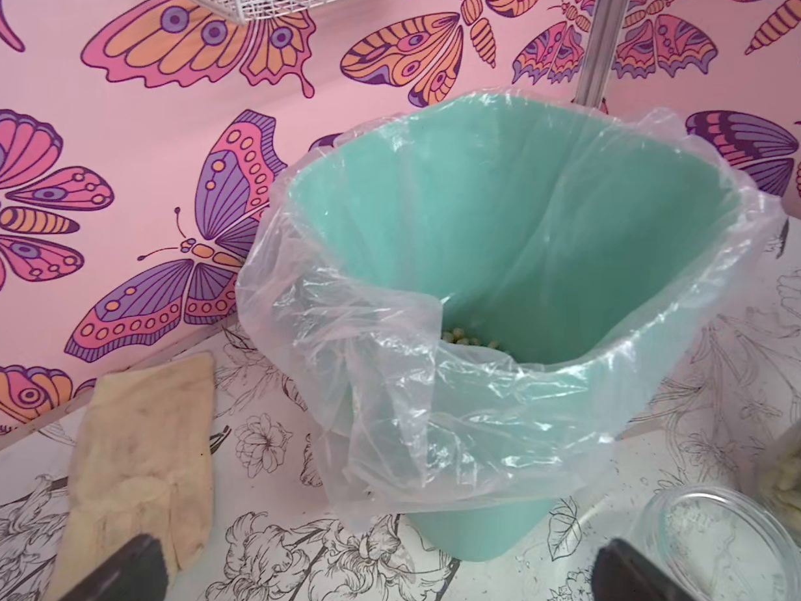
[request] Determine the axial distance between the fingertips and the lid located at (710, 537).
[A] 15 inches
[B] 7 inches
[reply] [B] 7 inches
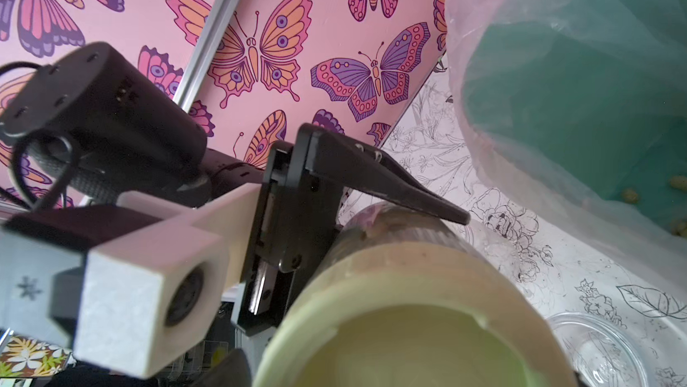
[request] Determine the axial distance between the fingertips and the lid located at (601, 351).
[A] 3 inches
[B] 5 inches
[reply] [B] 5 inches
